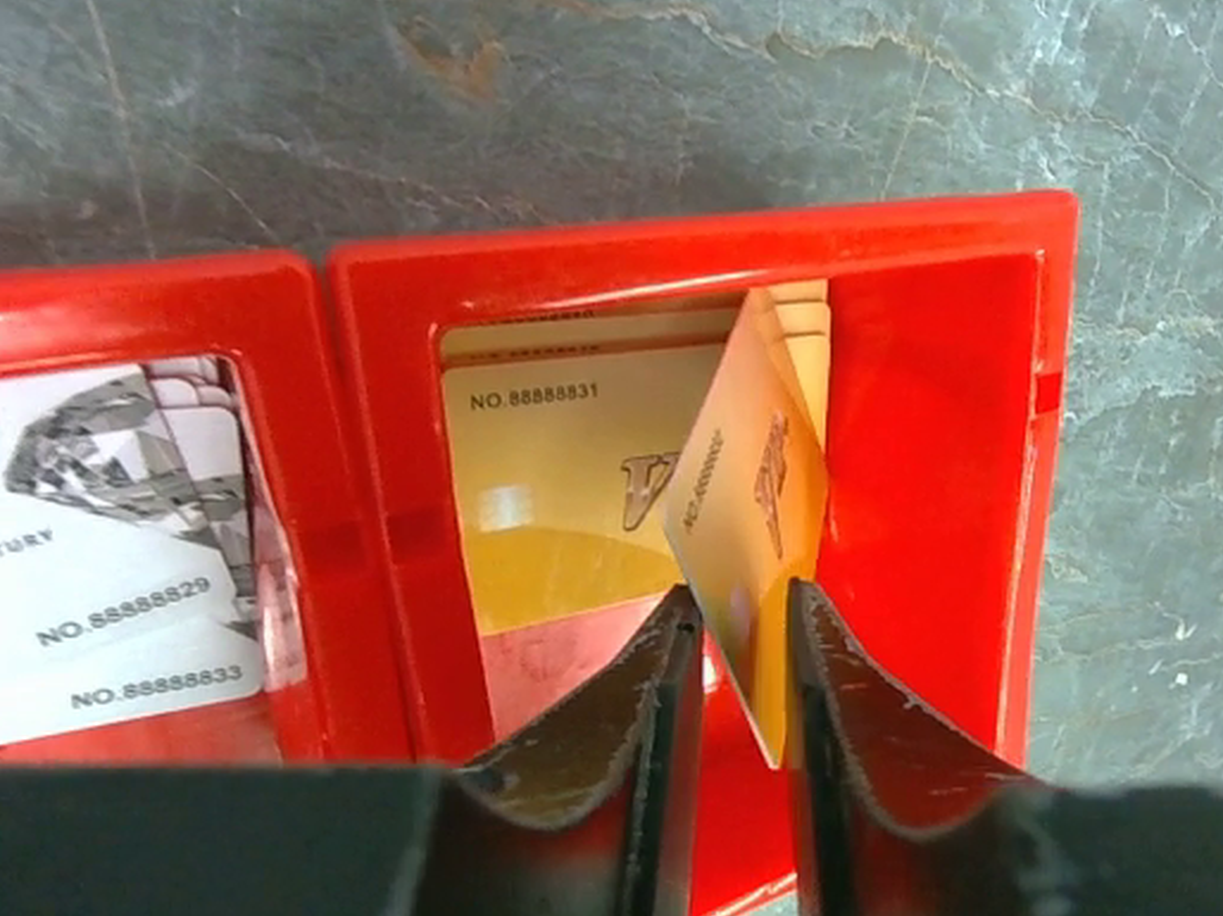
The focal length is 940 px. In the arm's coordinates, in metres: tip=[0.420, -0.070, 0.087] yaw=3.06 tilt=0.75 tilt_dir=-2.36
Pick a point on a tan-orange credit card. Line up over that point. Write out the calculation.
Tan-orange credit card: at (748, 488)
Spot straight below the gripper: (741, 608)
Offset right in the picture ≈ 0.009 m
Offset up in the picture ≈ 0.016 m
Picture right, in the arm's axes = (cos(yaw), sin(yaw)) = (cos(3.06), sin(3.06)) = (-0.997, 0.082)
Picture up, in the arm's axes = (-sin(yaw), cos(yaw)) = (-0.082, -0.997)
Move = offset right × picture right + offset up × picture up = 0.009 × (-0.997, 0.082) + 0.016 × (-0.082, -0.997) = (-0.010, -0.015) m
Goal = tip + move = (0.420, -0.070) + (-0.010, -0.015) = (0.410, -0.085) m
Length of the move = √((-0.010)² + (-0.015)²) = 0.018 m
Lined up to begin with (within 0.02 m)? 0.018 < 0.02, so yes
